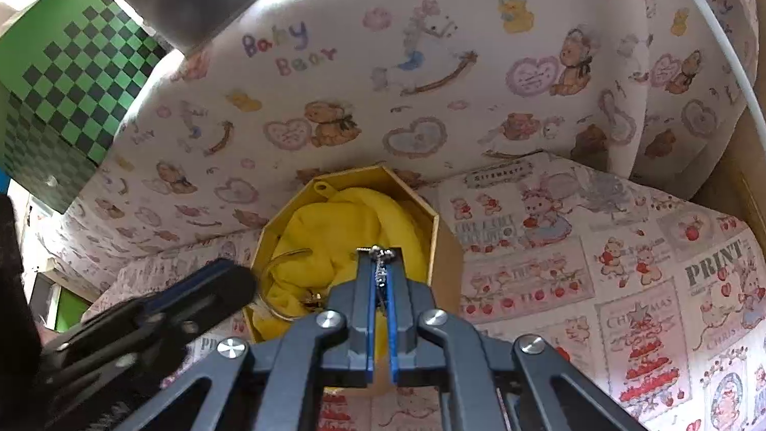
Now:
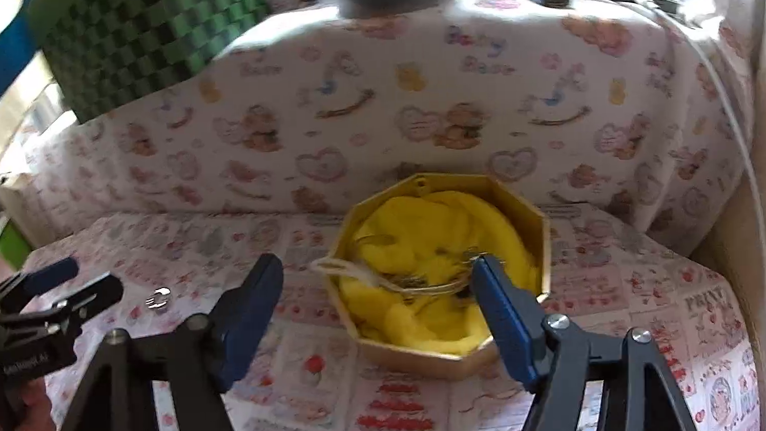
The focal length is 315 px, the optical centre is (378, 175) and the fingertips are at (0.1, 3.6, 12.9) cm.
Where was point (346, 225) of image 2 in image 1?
[261, 246]
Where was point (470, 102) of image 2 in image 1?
[317, 99]
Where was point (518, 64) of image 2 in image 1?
[336, 42]
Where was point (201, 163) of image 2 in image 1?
[157, 212]
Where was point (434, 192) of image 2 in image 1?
[339, 192]
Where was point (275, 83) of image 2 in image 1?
[158, 142]
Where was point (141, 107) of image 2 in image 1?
[95, 186]
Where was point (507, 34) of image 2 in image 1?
[304, 15]
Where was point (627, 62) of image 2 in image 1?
out of view
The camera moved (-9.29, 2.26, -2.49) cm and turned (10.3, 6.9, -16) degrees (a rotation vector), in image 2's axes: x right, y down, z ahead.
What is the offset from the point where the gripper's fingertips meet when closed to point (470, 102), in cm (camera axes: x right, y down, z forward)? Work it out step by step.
In image 1: (317, 99)
Lens distortion: small
Without the rotation = (317, 99) rotated by (-10.3, -6.9, 16) degrees = (295, 136)
Shift in x = 295 − 470 = -175 px
Pixels from centre = 295 − 378 = -83 px
Depth = (focal length × move right − pixels from centre × move ahead) / shift = (315 × (-9.29) − (-83) × (-2.49)) / (-175) = (-2926.35 − 206.67) / (-175) = -3133.02 / (-175) = 17.9 cm
Right of the camera ≈ 5.5 cm
Down from the camera ≈ -4.4 cm
From the fingertips = (right, down, depth) − fingertips = (5.5, -4.4, 17.9) − (0.1, 3.6, 12.9) = (5.4, -8.0, 5.0) cm
Between the fingers? no
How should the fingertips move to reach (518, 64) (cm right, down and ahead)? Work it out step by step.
In image 1: (336, 42)
Lens distortion: too large to triangulate
Depth by eye ≈ 14.9 cm
Right of the camera ≈ 7.5 cm
Down from the camera ≈ -5.9 cm
From the fingertips = (right, down, depth) − fingertips = (7.5, -5.9, 14.9) − (0.1, 3.6, 12.9) = (7.4, -9.5, 2.0) cm
Between the fingers? no
